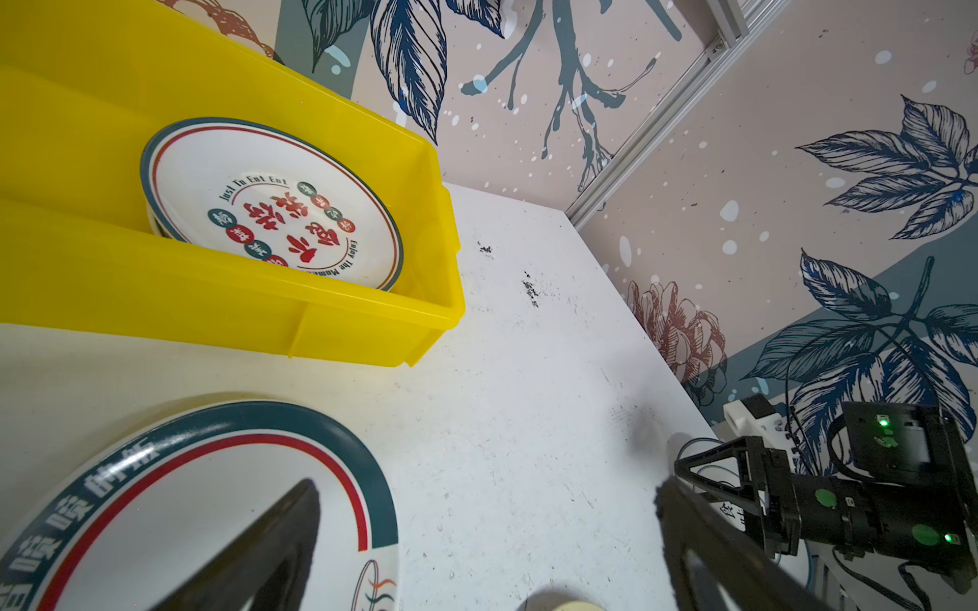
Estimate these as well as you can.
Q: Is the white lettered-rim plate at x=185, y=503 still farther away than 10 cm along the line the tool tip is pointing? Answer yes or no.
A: No.
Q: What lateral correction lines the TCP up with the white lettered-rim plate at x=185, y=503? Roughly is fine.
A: Left: 6 in.
